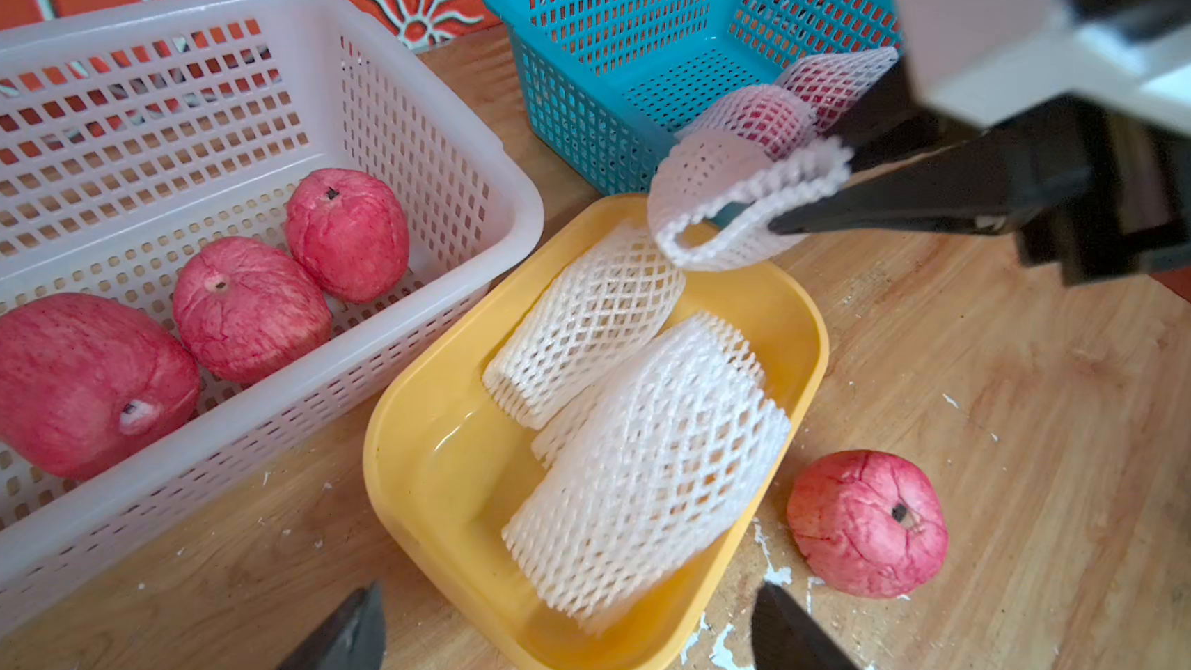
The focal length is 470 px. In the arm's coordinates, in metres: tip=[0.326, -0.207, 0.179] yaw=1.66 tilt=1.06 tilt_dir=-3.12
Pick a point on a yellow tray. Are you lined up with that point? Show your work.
Yellow tray: pixel (451, 466)
Where the gripper would land if it went straight down: (530, 646)
Error right in the image ≈ -0.049 m
Error up in the image ≈ 0.082 m
Image right, in the arm's axes = (cos(yaw), sin(yaw)) = (cos(1.66), sin(1.66)) = (-0.089, 0.996)
Image up, in the arm's axes = (-sin(yaw), cos(yaw)) = (-0.996, -0.089)
Move = error right × image right + error up × image up = -0.049 × (-0.089, 0.996) + 0.082 × (-0.996, -0.089) = (-0.077, -0.056) m
Target = tip + move = (0.326, -0.207) + (-0.077, -0.056) = (0.249, -0.263) m
Length of the move = √((-0.077)² + (-0.056)²) = 0.095 m
Lined up (within 0.02 m)? 0.095 ≥ 0.02, so no
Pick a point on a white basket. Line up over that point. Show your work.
White basket: pixel (98, 141)
Where the gripper would land if it went straight down: (530, 646)
Error right in the image ≈ -0.271 m
Error up in the image ≈ 0.238 m
Image right, in the arm's axes = (cos(yaw), sin(yaw)) = (cos(1.66), sin(1.66)) = (-0.089, 0.996)
Image up, in the arm's axes = (-sin(yaw), cos(yaw)) = (-0.996, -0.089)
Move = error right × image right + error up × image up = -0.271 × (-0.089, 0.996) + 0.238 × (-0.996, -0.089) = (-0.213, -0.291) m
Target = tip + move = (0.326, -0.207) + (-0.213, -0.291) = (0.113, -0.498) m
Length of the move = √((-0.213)² + (-0.291)²) = 0.361 m
Lined up before moving (within 0.02 m)? 0.361 ≥ 0.02, so no
